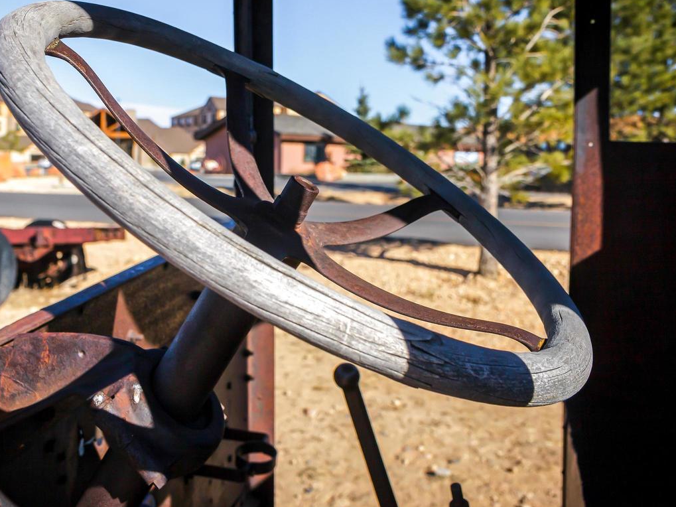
the rusty metal bracket near x=71, y=389 ↔ the steering wheel spoke near x=145, y=139 distance ... 0.194 metres
measured depth of the rusty metal bracket near x=71, y=389 ... 0.692 metres
